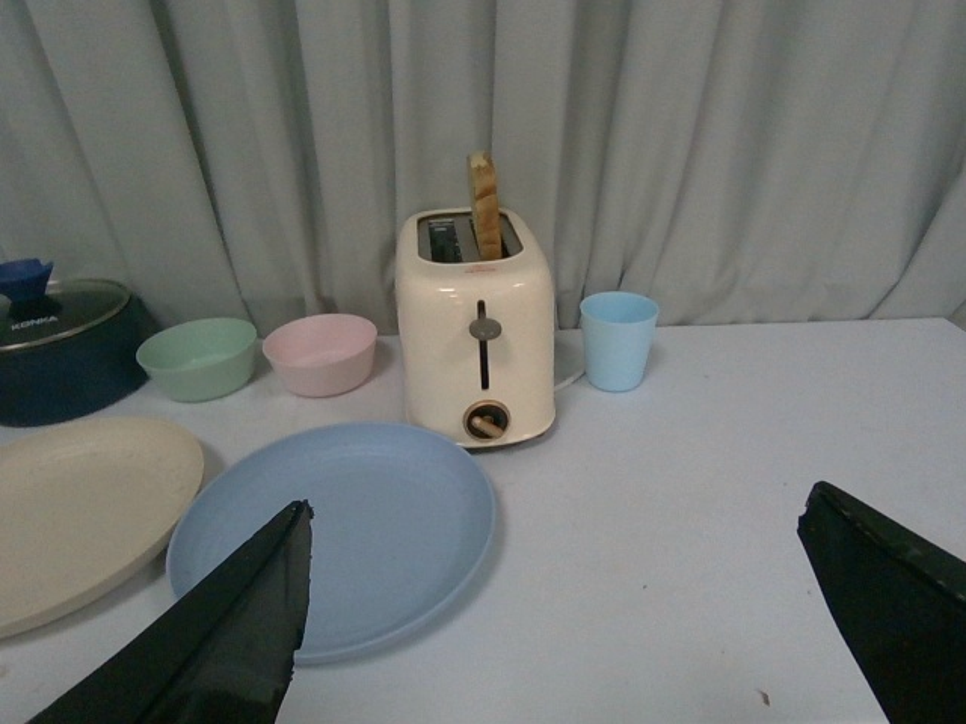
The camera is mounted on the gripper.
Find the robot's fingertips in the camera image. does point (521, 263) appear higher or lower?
higher
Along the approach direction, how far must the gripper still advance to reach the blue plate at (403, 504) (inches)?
11.1
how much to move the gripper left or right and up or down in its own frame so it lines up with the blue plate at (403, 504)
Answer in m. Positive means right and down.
[-0.072, 0.261]
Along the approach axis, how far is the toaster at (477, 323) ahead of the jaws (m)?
0.333
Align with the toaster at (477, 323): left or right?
left
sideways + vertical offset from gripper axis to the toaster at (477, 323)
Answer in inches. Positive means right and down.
[-0.5, 5.0]
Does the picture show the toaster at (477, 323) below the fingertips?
no
